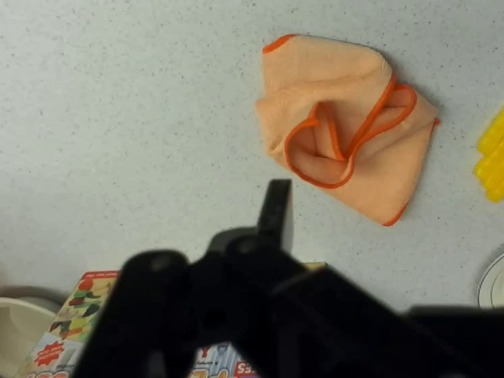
The physical width of the orange towel comes out to 16.6cm.
From the look of it, the speckled counter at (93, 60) is 44.2cm from the camera.
The orange towel at (358, 114) lies at a distance from the speckled counter of about 24.0cm.
